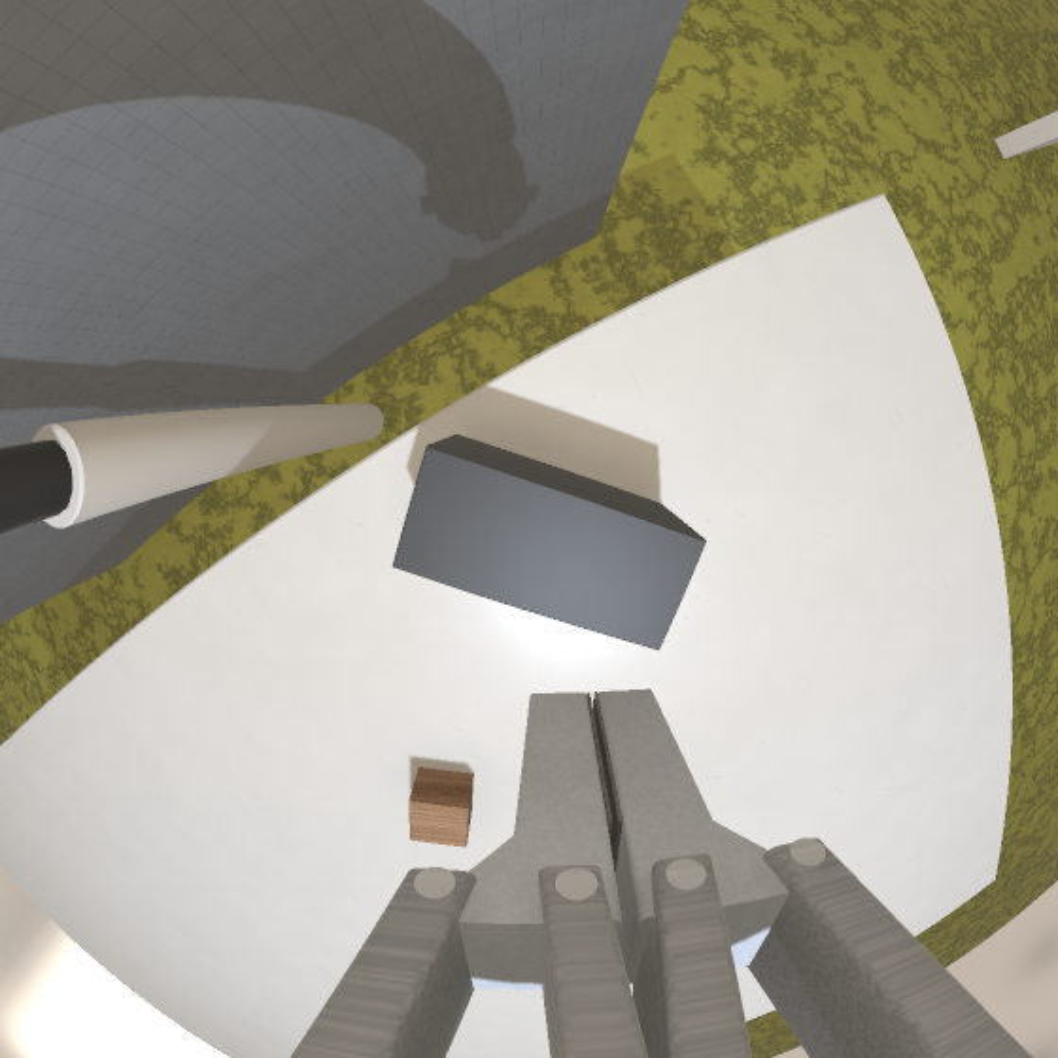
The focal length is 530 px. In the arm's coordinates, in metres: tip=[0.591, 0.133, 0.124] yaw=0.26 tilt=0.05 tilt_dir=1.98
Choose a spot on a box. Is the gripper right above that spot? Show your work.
Box: at (546, 541)
Going straight down, the gripper lands at: (556, 533)
Error right in the image ≈ -0.004 m
Error up in the image ≈ -0.004 m
Image right, in the arm's axes = (cos(yaw), sin(yaw)) = (cos(0.26), sin(0.26)) = (0.966, 0.257)
Image up, in the arm's axes = (-sin(yaw), cos(yaw)) = (-0.257, 0.966)
Move = error right * image right + error up * image up = -0.004 * (0.966, 0.257) + (-0.004) * (-0.257, 0.966) = (-0.003, -0.005) m
Goal = tip + move = (0.591, 0.133) + (-0.003, -0.005) = (0.588, 0.128) m
Distance to move = sqrt((-0.003)^2 + (-0.005)^2) = 0.006 m
Lined up (within 0.02 m)? 0.006 < 0.02, so yes
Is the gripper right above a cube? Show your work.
Cube: at (441, 807)
Going straight down, the gripper lands at: (556, 533)
Error right in the image ≈ -0.080 m
Error up in the image ≈ -0.219 m
Image right, in the arm's axes = (cos(yaw), sin(yaw)) = (cos(0.26), sin(0.26)) = (0.966, 0.257)
Image up, in the arm's axes = (-sin(yaw), cos(yaw)) = (-0.257, 0.966)
Move = error right * image right + error up * image up = -0.080 * (0.966, 0.257) + (-0.219) * (-0.257, 0.966) = (-0.021, -0.232) m
Goal = tip + move = (0.591, 0.133) + (-0.021, -0.232) = (0.570, -0.099) m
Distance to move = sqrt((-0.021)^2 + (-0.232)^2) = 0.233 m
Lined up (within 0.02 m)? 0.233 >= 0.02, so no
